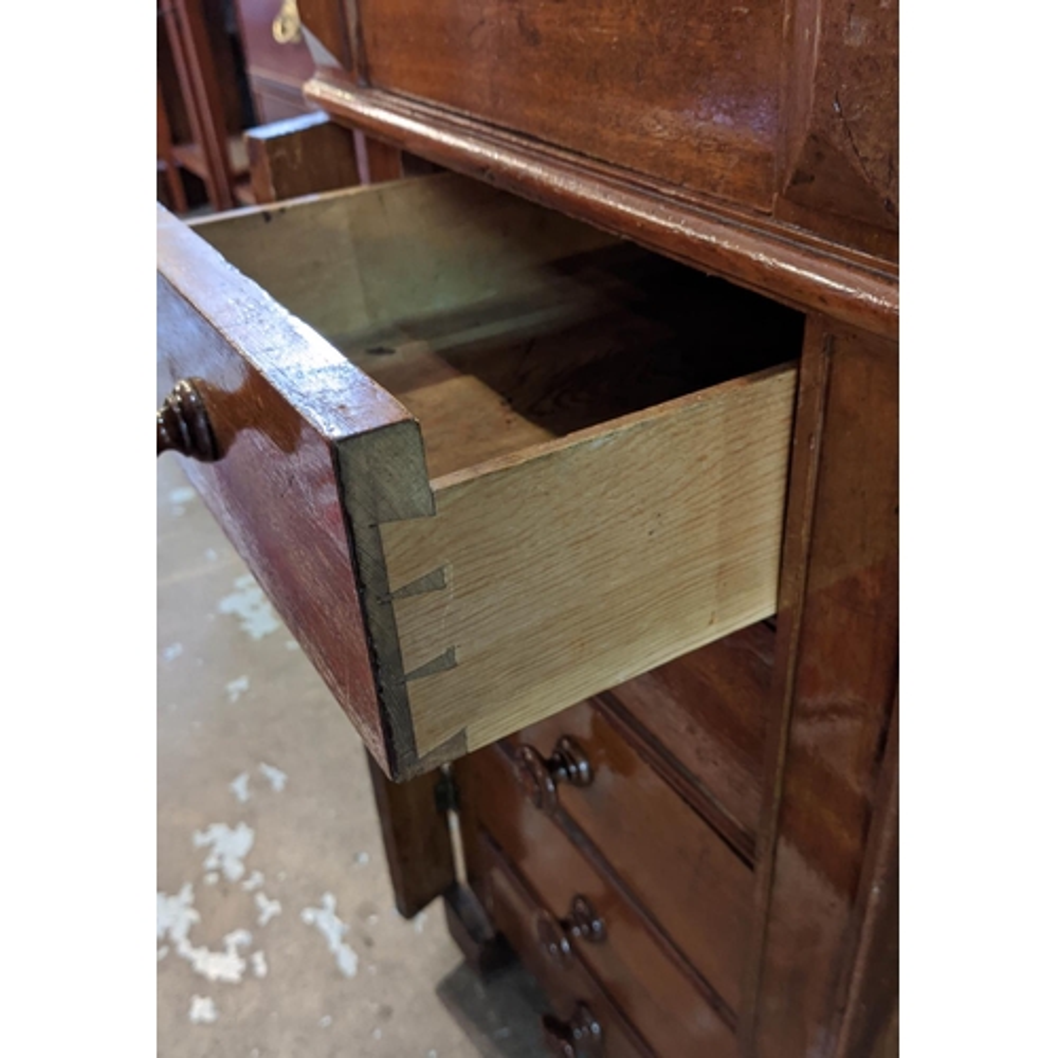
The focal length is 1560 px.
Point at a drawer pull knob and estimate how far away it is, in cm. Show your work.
Location: (187, 424)
Opposite edges: (174, 386), (199, 460)
Size in the image = sqrt((199 - 174)**2 + (460 - 386)**2) = 78 px
Physical size ~ 3.6 cm
Distance = focal length * physical size / size in the image = 1560 * 3.6 / 78 = 72.0 cm
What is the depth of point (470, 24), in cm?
80.0
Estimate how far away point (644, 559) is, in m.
0.670
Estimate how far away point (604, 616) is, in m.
0.671
